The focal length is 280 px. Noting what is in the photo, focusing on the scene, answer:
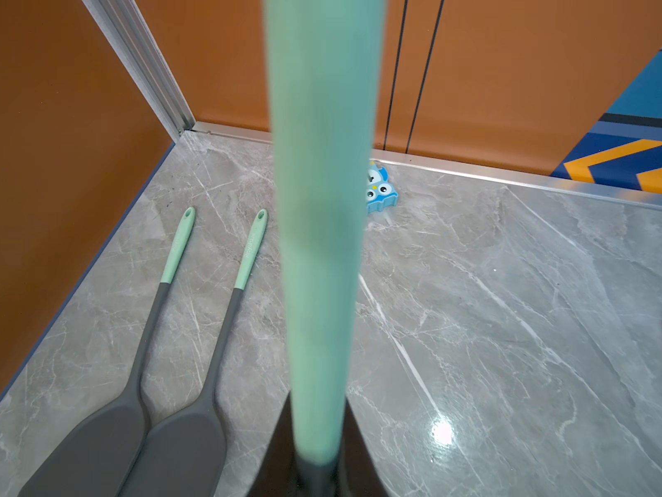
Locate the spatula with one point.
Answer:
[321,215]

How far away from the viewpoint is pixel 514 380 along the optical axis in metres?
0.28

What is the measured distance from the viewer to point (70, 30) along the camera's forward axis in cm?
32.3

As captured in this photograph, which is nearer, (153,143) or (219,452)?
(219,452)

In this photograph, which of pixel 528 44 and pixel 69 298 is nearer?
pixel 528 44

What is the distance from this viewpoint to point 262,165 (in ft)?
1.40

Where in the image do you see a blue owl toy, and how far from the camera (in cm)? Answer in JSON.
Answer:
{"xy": [380, 191], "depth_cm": 37.1}

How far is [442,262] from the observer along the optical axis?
34.2cm

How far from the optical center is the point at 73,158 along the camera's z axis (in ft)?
1.17

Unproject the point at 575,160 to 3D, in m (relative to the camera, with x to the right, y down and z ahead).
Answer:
(0.326, -0.111, 0.386)

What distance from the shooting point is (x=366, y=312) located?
12.62 inches

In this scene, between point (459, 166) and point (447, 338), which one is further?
point (459, 166)

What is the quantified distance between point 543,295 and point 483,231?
89 mm

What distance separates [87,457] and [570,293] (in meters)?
0.51

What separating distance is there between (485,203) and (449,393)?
0.750 feet

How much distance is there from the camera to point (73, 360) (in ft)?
1.02

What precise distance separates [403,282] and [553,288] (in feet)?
0.53

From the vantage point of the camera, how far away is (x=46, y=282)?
35.3 centimetres

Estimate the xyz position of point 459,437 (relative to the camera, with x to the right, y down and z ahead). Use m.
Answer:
(0.118, 0.163, 0.265)
